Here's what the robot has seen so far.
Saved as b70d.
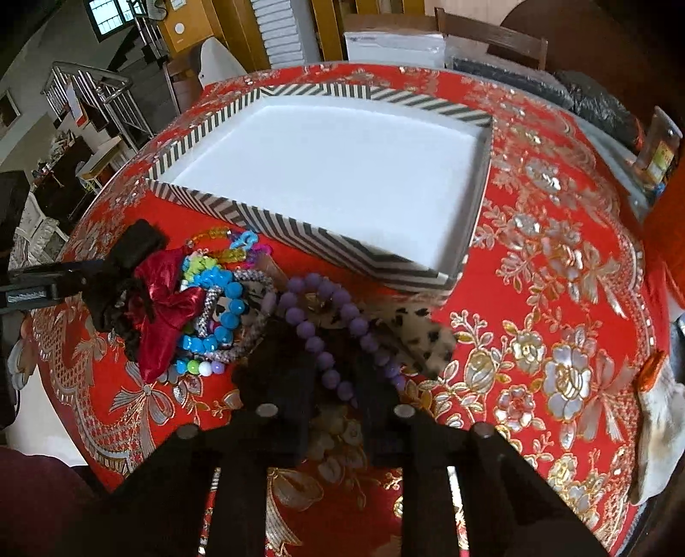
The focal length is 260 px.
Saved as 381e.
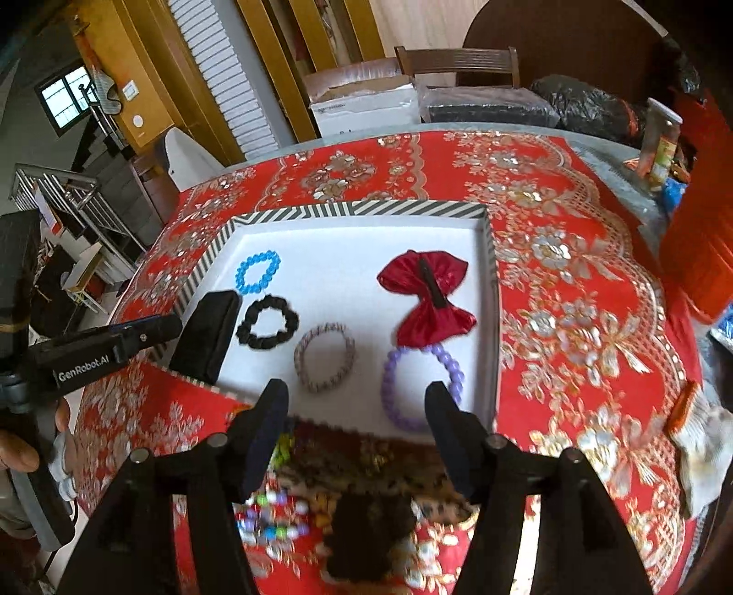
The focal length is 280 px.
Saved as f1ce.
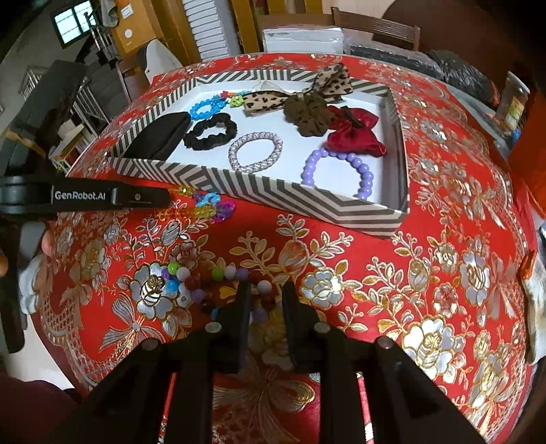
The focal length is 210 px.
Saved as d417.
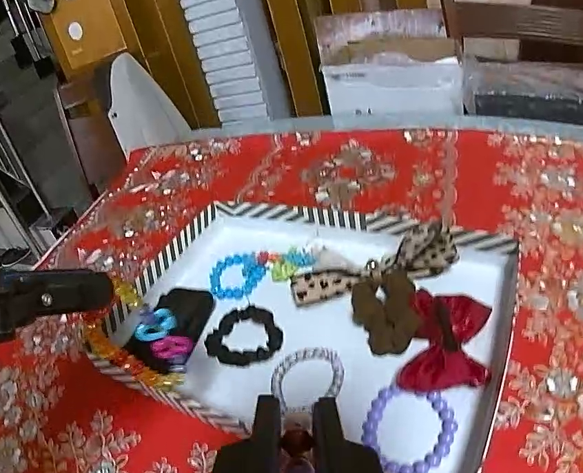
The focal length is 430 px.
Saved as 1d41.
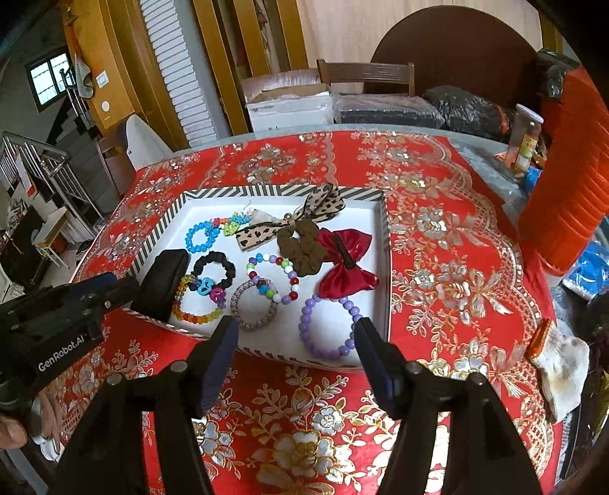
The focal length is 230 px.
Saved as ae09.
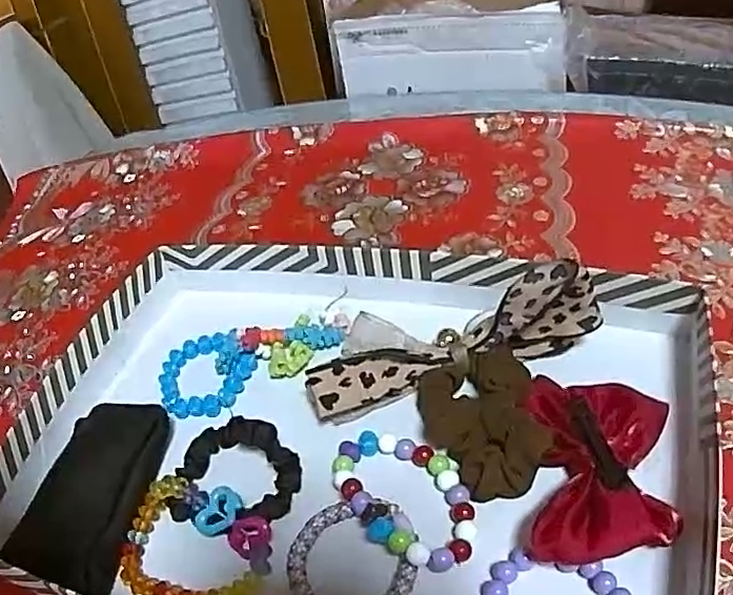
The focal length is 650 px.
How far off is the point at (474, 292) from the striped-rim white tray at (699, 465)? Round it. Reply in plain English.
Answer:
The distance is about 6 in.
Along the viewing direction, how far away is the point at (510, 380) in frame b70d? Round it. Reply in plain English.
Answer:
5 in or so.
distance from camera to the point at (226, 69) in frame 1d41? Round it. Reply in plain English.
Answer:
30 in.
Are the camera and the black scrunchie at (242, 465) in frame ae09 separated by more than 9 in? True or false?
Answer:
true
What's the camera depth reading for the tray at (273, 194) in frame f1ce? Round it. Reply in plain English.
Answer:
Roughly 6 in from the viewpoint.
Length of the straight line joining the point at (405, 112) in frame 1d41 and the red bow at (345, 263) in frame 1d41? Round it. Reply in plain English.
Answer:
That's roughly 22 in.
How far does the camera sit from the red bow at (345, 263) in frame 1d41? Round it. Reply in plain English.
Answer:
Depth: 9 in.
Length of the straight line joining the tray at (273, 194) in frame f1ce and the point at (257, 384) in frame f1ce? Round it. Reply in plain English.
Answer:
5 in or so.
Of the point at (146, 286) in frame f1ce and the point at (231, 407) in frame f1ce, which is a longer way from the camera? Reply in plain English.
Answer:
The point at (146, 286) in frame f1ce, I'd say.
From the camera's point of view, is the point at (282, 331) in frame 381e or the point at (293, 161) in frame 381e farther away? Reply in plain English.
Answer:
the point at (293, 161) in frame 381e
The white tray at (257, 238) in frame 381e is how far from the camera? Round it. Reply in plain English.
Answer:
Roughly 14 in.
